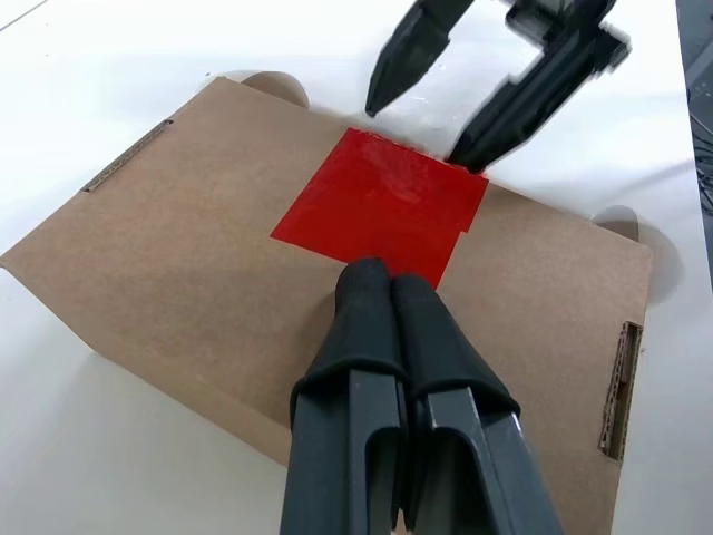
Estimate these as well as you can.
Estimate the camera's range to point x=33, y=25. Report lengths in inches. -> ~10.6 in
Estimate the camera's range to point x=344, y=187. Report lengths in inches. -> ~5.2 in
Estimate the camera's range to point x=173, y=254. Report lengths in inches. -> ~4.4 in
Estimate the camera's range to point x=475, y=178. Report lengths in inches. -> ~5.5 in
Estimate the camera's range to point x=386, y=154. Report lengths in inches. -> ~5.6 in
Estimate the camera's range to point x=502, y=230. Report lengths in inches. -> ~5.0 in
